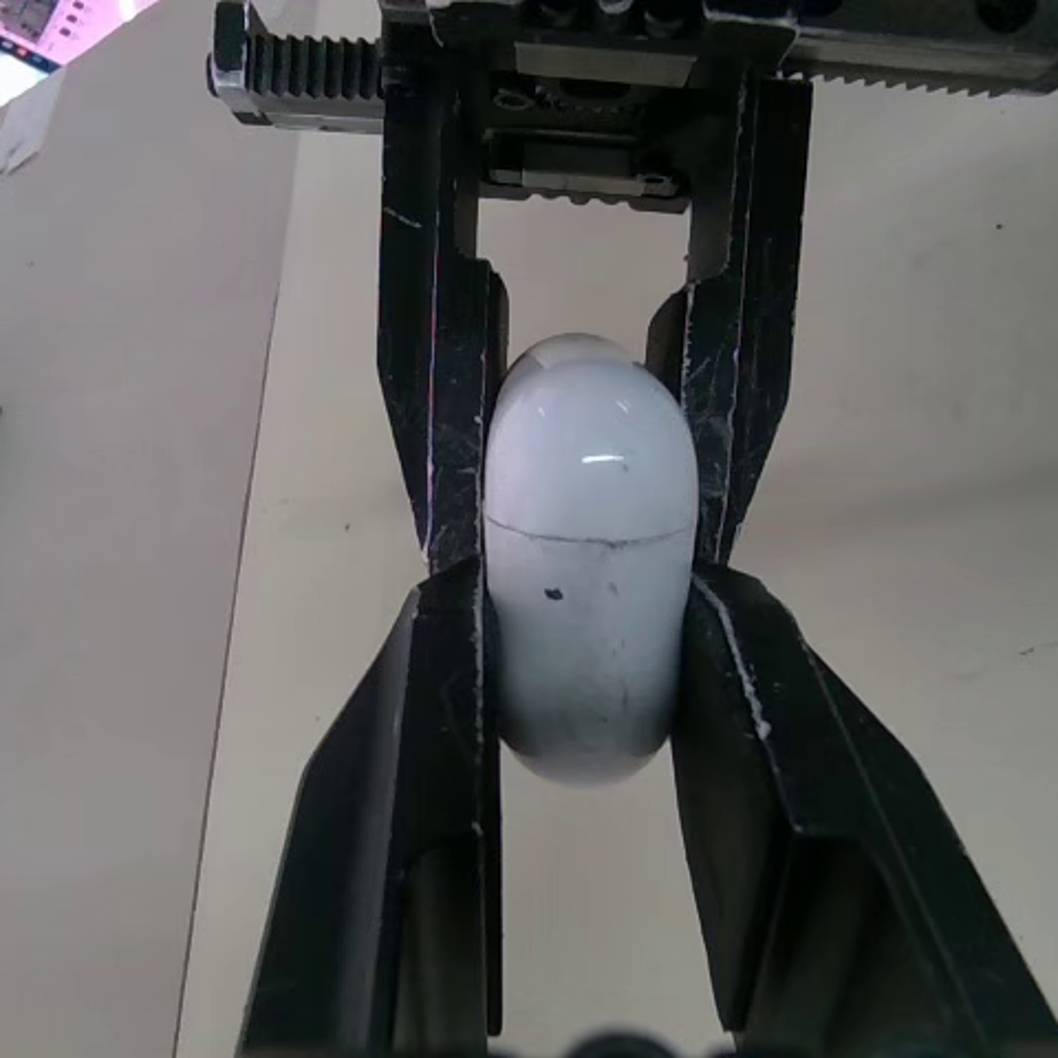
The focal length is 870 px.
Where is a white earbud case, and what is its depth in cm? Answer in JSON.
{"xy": [589, 583], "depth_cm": 7.6}
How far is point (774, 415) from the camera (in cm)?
10.9
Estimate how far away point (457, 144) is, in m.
0.113
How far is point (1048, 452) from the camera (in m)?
0.181
